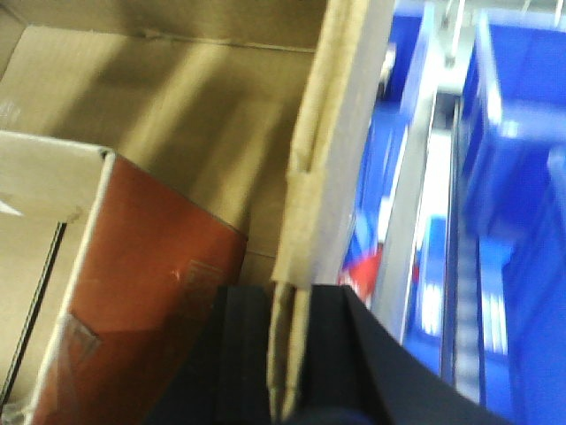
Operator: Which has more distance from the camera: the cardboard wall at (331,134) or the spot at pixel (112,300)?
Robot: the spot at pixel (112,300)
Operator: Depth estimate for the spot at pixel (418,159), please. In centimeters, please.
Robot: around 64.8 centimeters
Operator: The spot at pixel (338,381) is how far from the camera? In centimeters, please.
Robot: around 7.9 centimeters
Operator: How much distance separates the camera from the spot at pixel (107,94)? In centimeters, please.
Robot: around 32.6 centimeters
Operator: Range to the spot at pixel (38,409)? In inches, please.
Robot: around 5.1 inches
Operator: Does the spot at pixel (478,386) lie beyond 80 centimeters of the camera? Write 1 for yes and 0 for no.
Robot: 0
